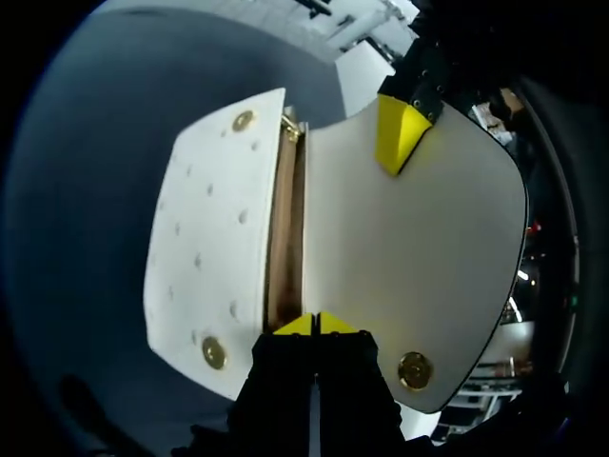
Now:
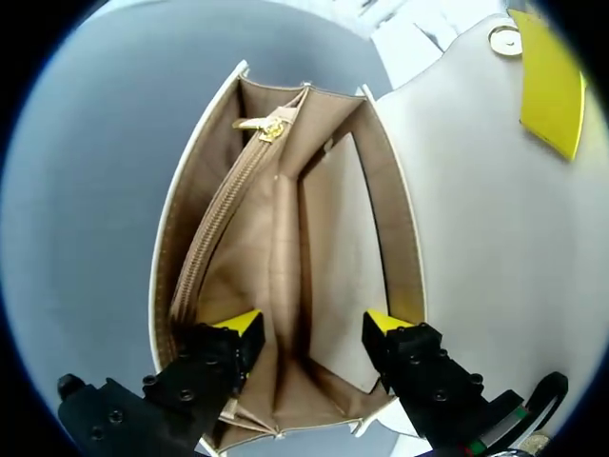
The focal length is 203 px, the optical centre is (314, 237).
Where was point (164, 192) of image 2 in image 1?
[151, 200]
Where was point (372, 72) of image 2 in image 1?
[327, 99]
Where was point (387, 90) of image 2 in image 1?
[339, 116]
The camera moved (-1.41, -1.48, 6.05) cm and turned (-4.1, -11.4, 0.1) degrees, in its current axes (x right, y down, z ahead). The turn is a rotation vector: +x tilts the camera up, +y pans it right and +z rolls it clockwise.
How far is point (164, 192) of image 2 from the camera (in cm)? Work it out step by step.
In image 1: (151, 200)
Lens distortion: too large to triangulate
Estimated depth ≈ 13.7 cm
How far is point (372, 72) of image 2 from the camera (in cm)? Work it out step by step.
In image 1: (327, 99)
Lens distortion: too large to triangulate
Estimated depth ≈ 31.7 cm
